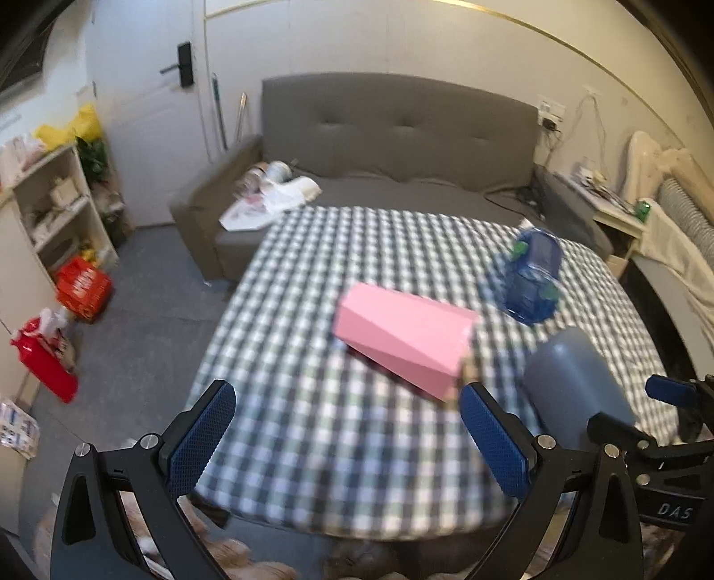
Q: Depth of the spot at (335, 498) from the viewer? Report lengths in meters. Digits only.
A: 0.144
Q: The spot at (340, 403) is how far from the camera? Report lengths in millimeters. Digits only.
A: 193
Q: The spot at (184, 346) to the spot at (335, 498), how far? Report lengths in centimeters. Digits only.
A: 88.4
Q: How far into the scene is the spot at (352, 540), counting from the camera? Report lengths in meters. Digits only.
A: 0.132
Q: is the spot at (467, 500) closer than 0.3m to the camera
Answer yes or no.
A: Yes
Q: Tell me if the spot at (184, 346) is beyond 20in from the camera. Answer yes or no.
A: Yes
